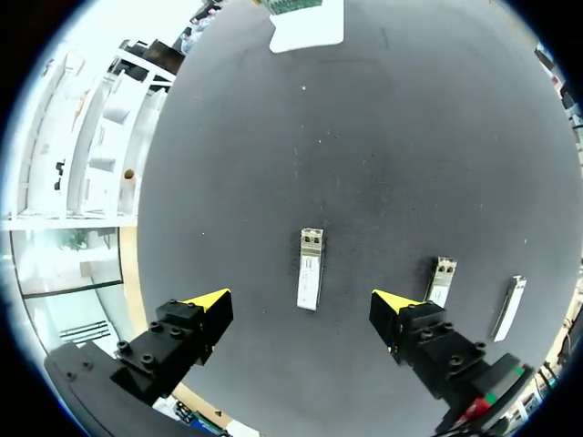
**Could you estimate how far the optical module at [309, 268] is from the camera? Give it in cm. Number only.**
12.8

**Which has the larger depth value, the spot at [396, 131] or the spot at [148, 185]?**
spot at [148, 185]

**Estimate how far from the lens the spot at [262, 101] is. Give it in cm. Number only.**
15.0

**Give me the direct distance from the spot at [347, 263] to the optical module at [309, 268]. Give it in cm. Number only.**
2.6

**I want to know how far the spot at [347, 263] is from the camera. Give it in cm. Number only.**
12.5

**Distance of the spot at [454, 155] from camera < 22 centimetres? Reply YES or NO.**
YES

